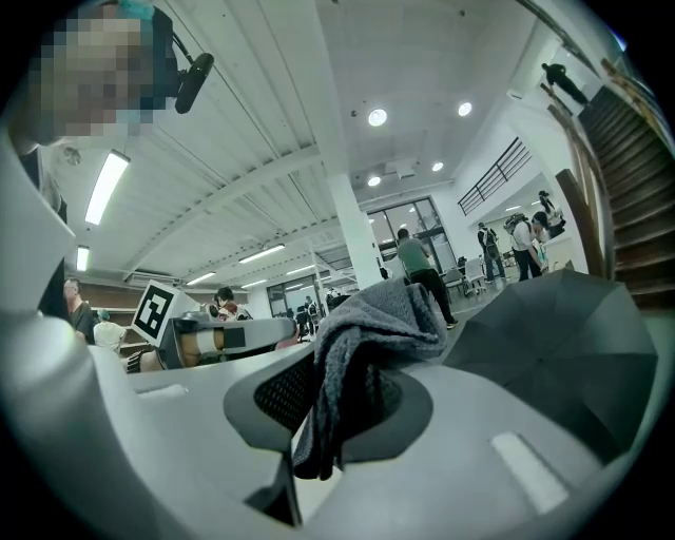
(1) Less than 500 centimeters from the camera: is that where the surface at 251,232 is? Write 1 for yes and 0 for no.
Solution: 1
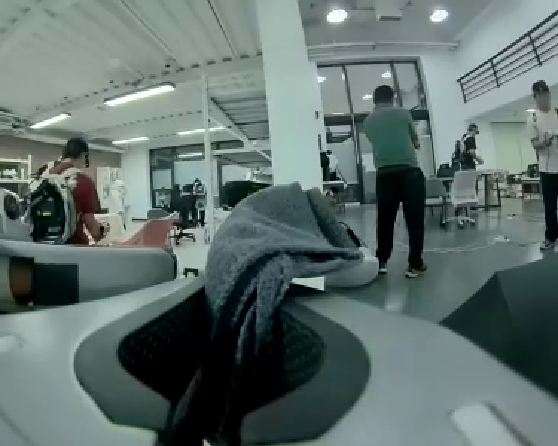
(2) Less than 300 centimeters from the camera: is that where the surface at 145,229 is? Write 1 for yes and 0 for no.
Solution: 1
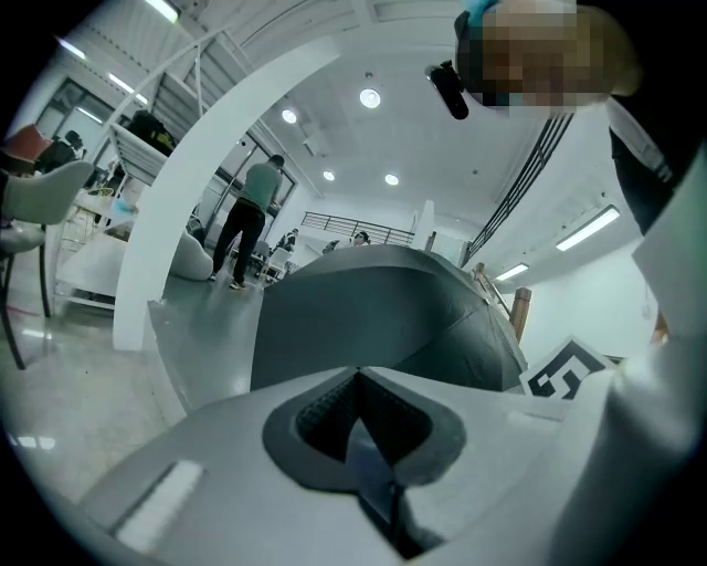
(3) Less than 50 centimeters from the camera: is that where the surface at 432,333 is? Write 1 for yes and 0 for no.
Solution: 1
